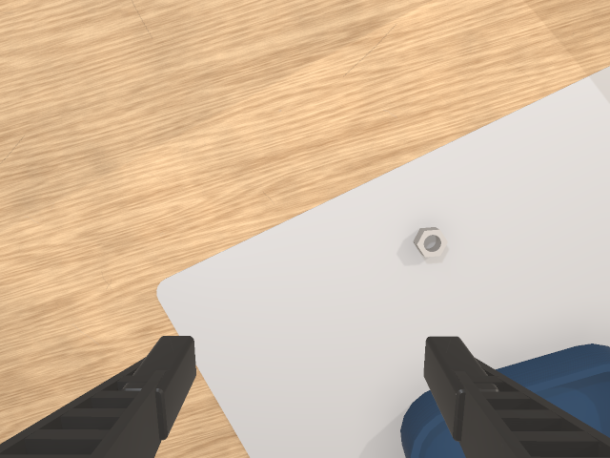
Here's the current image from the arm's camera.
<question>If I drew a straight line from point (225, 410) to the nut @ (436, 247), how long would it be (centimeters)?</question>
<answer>20.4</answer>
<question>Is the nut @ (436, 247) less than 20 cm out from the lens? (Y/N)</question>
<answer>N</answer>
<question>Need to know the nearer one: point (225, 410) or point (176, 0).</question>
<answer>point (176, 0)</answer>
